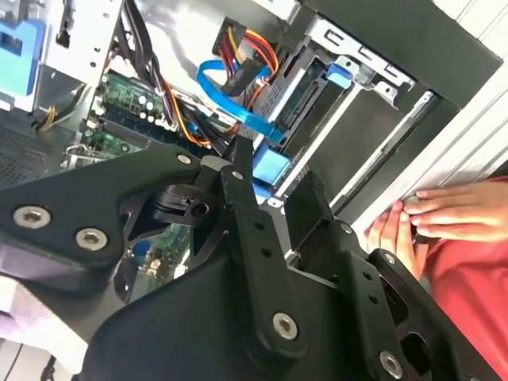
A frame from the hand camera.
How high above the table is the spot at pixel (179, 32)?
~0.0 cm.
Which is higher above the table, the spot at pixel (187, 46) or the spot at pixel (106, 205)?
The spot at pixel (106, 205).
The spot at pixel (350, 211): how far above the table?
~17.6 cm.
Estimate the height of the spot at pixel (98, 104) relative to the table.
~2.3 cm.
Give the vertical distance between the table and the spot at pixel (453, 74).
~17.6 cm.
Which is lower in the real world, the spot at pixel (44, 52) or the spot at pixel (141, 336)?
The spot at pixel (44, 52).
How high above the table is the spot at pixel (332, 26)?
~17.1 cm.
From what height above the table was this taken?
~37.0 cm.
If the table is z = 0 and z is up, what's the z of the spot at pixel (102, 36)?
~16.5 cm.
